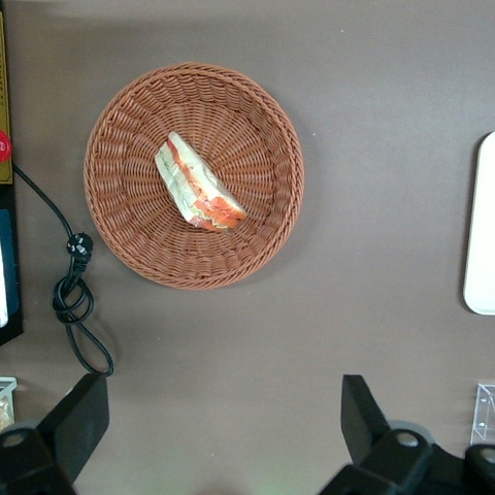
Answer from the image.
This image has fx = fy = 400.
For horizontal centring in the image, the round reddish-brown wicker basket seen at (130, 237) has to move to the right.
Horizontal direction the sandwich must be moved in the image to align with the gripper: right.
